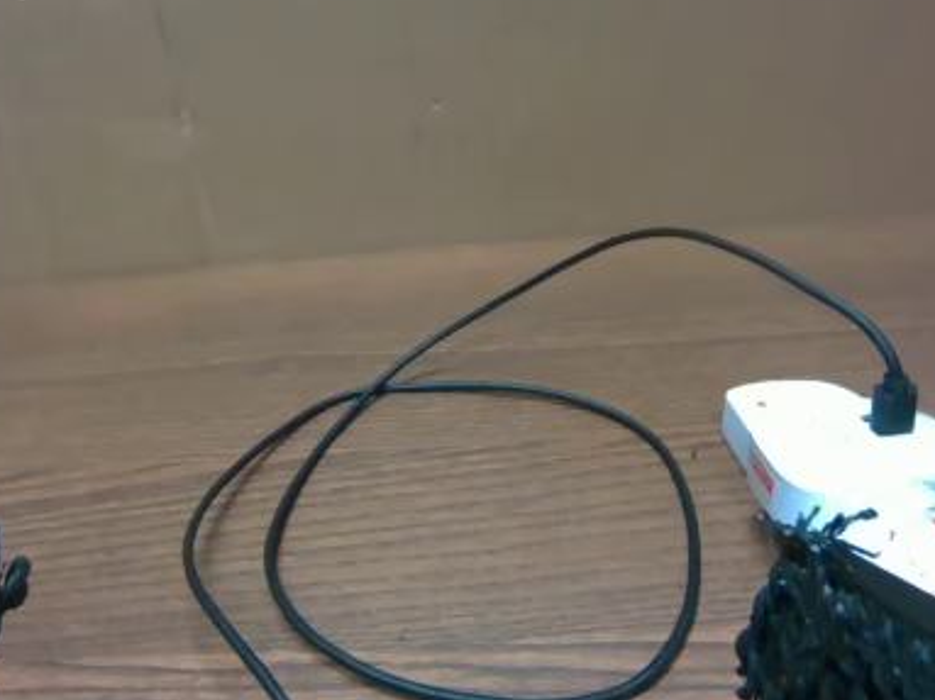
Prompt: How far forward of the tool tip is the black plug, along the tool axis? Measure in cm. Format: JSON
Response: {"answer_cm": 17.4}

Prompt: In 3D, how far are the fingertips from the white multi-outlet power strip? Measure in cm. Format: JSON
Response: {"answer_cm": 25.5}

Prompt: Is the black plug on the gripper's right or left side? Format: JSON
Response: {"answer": "right"}

